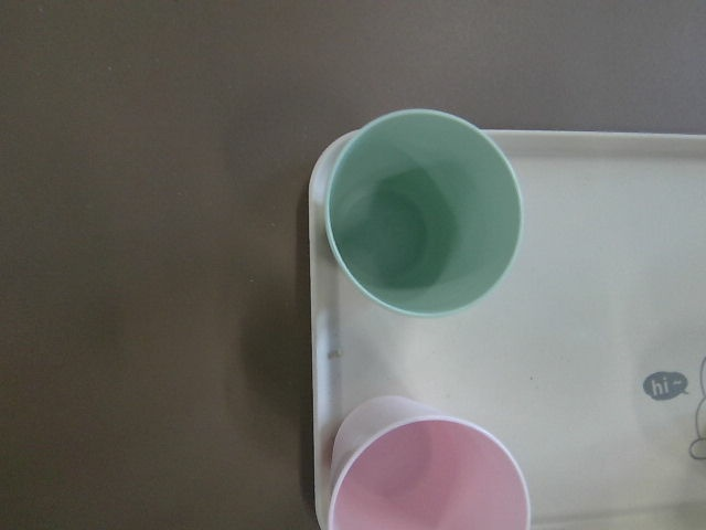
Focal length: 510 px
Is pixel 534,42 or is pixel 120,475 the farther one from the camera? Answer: pixel 534,42
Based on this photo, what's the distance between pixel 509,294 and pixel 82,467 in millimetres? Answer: 237 mm
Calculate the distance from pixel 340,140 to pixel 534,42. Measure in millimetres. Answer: 131 mm
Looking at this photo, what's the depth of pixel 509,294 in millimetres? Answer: 283 mm
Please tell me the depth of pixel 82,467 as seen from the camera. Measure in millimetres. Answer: 251 mm
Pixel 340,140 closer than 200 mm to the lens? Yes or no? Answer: no
